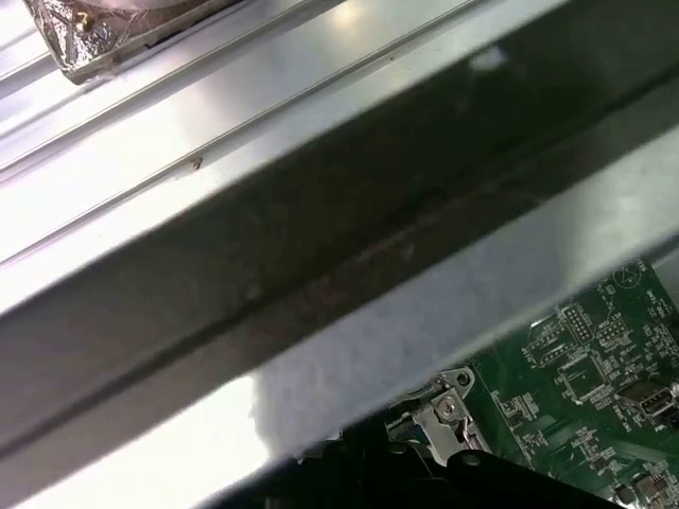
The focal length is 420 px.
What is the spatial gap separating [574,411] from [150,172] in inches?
8.85

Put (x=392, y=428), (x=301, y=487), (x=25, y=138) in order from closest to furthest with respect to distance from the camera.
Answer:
(x=301, y=487)
(x=392, y=428)
(x=25, y=138)

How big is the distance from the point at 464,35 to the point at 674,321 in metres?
0.166

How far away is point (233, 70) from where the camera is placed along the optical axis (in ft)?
0.681

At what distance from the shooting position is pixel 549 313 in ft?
0.595

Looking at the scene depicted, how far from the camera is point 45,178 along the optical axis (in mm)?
203

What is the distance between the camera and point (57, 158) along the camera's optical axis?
203 millimetres

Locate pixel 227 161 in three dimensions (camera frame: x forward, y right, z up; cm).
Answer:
(20.8, -5.6, 4.9)

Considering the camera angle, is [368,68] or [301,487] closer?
[301,487]

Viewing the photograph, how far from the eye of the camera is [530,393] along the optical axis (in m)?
0.180

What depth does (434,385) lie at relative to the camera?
17.5 centimetres

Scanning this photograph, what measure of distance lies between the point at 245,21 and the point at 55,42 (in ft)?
0.295

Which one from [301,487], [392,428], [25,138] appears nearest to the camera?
[301,487]

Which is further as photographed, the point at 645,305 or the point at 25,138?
the point at 25,138

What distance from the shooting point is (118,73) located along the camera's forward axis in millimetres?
205

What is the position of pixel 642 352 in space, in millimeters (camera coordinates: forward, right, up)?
(181, 132, -41)

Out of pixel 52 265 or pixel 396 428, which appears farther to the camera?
pixel 52 265

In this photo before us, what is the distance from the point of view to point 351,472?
108 millimetres

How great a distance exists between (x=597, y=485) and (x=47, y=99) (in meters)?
0.311

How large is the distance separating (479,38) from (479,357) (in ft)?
0.517

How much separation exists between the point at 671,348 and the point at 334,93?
0.635 feet

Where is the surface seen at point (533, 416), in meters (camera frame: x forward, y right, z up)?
(0.179, 0.083, -0.067)

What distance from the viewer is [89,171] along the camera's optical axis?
20.4 cm
